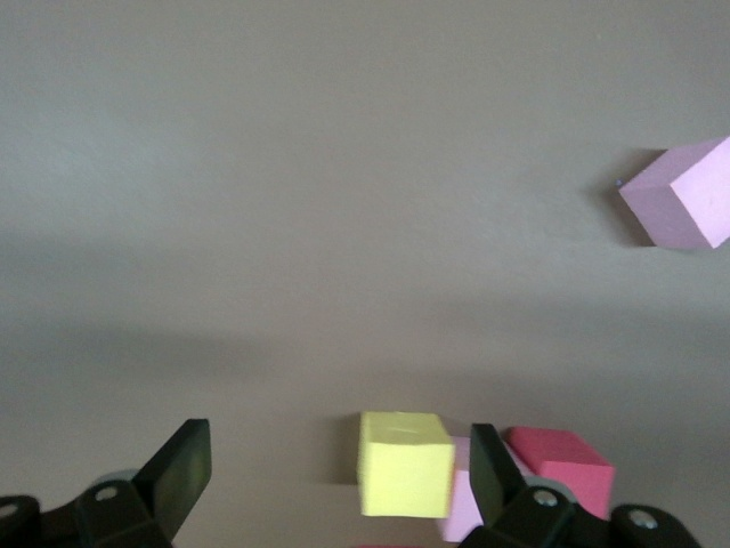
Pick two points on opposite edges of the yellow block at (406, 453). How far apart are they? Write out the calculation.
Actual size ~ 8.1 cm
Edge pixels: (404, 517), (408, 412)
Size in the image = sqrt((408 - 404)**2 + (517 - 412)**2) = 105 px
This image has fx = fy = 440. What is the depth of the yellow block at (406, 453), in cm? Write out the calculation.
Depth = focal length * actual size / size in the image = 440 * 8.1 / 105 = 33.9 cm
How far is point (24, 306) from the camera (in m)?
0.350
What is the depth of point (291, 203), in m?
0.361
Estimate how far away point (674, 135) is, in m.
0.383
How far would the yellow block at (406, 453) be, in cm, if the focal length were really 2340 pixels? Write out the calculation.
Depth = focal length * actual size / size in the image = 2340 * 8.1 / 105 = 180.5 cm
